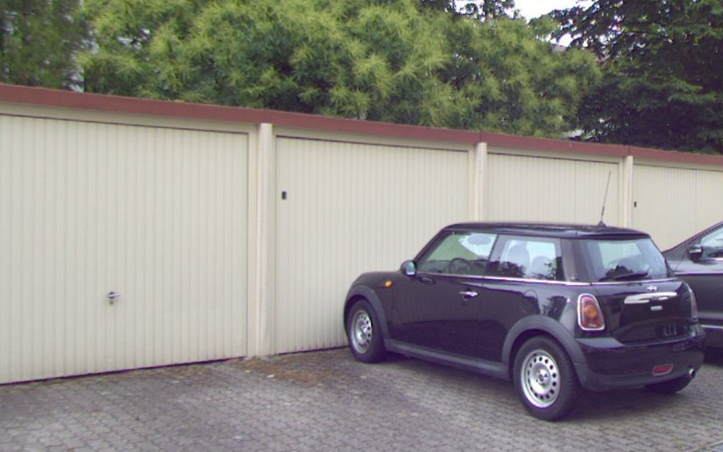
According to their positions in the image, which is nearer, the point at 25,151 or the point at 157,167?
the point at 25,151

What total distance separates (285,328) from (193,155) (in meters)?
1.92

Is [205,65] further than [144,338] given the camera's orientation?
Yes

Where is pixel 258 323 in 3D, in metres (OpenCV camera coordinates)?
(-1.00, 0.93, 8.25)

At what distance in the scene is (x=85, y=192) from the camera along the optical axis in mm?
7411

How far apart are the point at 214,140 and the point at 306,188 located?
1.07 meters

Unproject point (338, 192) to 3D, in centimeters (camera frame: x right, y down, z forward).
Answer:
(-23, -35, 879)

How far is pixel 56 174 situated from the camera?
727cm

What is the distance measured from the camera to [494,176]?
395 inches

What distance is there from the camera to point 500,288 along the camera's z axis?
6.39 m

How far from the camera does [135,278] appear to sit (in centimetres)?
765

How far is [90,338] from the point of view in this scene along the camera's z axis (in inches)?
293

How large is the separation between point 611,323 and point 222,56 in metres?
7.08

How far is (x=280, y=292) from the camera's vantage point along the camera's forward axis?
27.7 ft

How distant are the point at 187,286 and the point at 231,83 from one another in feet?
13.2

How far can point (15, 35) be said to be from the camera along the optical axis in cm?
1167

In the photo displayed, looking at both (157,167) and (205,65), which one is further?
(205,65)

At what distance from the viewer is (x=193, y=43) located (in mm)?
11376

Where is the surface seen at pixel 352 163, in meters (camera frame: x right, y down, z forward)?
(-0.08, -0.66, 8.90)

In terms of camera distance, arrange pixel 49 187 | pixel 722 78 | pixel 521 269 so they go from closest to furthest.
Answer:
pixel 521 269, pixel 49 187, pixel 722 78

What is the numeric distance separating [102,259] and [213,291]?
42.2 inches

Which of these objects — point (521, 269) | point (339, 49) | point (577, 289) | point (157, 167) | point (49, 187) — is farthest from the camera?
point (339, 49)

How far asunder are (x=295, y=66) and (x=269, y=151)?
3130 millimetres
